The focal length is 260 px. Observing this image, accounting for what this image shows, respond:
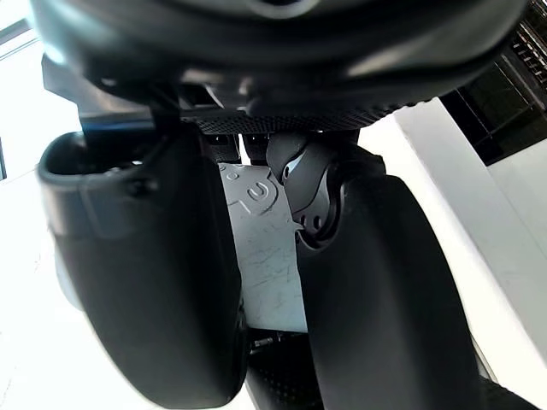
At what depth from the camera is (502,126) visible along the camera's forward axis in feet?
0.776

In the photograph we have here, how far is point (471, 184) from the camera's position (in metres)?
0.193

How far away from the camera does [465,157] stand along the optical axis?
0.645 feet

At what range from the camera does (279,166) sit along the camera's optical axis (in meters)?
0.089

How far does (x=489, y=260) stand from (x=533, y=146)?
13.3 cm

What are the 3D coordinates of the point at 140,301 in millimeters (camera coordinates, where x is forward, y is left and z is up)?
(49, 26, -18)

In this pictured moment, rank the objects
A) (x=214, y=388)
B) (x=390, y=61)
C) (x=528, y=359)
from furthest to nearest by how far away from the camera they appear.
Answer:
(x=528, y=359), (x=214, y=388), (x=390, y=61)

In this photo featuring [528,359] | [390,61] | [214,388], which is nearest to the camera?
[390,61]

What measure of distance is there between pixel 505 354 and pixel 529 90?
0.250 m

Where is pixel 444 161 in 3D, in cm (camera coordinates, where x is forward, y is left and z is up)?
(19.8, -12.8, 3.7)

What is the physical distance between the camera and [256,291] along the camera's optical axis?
8.4cm

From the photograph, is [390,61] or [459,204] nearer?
[390,61]

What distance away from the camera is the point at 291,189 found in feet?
0.269

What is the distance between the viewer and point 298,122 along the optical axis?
2.96 inches

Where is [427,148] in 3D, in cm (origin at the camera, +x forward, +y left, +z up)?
(20.2, -11.7, 4.7)

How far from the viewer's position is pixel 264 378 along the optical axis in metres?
0.084

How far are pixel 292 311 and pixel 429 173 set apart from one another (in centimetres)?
17.1

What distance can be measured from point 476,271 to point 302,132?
18.9cm

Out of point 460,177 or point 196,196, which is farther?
point 460,177

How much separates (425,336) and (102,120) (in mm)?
70

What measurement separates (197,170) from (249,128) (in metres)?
0.031

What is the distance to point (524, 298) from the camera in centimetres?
17.4
